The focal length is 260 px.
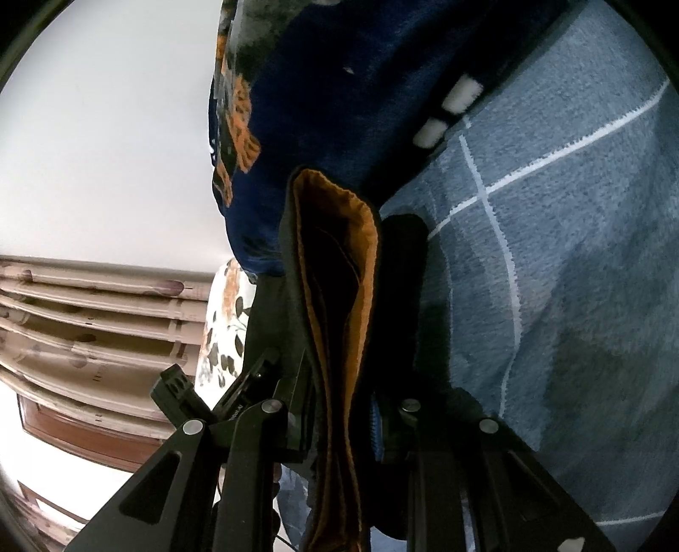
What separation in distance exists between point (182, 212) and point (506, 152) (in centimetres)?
93.2

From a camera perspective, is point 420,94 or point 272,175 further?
point 272,175

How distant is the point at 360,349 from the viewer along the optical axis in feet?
0.309

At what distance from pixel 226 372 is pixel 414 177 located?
728 millimetres

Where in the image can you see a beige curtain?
(85, 319)

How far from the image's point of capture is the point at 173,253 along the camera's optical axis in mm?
974

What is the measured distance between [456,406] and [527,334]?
52 millimetres

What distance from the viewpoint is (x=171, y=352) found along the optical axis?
3.295 feet

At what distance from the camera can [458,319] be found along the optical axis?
113 millimetres

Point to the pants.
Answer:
(335, 297)

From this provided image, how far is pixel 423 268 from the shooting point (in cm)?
13.4

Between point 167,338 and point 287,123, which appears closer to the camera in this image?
point 287,123

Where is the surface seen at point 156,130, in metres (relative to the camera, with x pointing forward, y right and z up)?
(0.459, -0.470, 0.407)

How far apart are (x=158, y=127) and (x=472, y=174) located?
0.724 meters

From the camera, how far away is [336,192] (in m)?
0.109

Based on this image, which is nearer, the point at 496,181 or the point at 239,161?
the point at 496,181

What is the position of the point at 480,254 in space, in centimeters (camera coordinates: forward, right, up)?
(10.0, 6.1, 1.4)

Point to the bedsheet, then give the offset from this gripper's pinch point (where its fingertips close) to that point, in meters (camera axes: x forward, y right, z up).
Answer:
[552,276], offset (-0.062, 0.073, 0.040)

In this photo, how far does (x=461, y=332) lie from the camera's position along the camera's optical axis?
0.109 m

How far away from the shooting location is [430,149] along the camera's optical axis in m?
0.127
